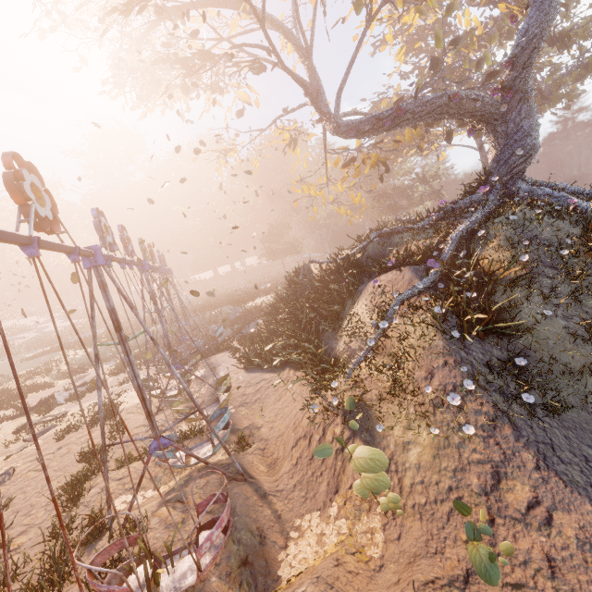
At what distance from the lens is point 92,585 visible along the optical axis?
468cm

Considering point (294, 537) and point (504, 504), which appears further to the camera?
point (294, 537)

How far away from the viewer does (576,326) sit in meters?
7.27

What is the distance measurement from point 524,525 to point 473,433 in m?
1.48

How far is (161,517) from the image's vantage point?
6.77 m

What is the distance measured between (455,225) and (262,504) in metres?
12.3

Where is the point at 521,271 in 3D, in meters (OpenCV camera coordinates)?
(6.46, -0.70, 8.49)

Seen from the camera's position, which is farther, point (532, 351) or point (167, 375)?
point (167, 375)

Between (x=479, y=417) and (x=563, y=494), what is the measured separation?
1.64m

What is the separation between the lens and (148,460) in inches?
264

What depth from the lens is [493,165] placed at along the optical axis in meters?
13.0

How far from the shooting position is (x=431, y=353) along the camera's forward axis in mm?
7781

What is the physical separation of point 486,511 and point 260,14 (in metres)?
24.3

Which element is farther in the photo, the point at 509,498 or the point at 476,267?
the point at 476,267

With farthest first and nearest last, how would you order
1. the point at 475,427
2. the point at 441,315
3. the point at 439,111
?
the point at 439,111 → the point at 441,315 → the point at 475,427

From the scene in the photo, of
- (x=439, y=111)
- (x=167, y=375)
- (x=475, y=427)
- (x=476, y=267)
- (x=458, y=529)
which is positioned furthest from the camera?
(x=167, y=375)

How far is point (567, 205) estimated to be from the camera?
10180mm

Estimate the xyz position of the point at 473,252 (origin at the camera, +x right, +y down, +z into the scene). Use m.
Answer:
(6.27, -1.52, 10.48)

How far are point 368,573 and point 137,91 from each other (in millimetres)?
35005

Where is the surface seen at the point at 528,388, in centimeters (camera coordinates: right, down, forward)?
(512, 205, 652)

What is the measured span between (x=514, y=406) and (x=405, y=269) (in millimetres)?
5986

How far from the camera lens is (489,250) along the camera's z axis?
10008mm

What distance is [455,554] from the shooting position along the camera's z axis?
4949 mm
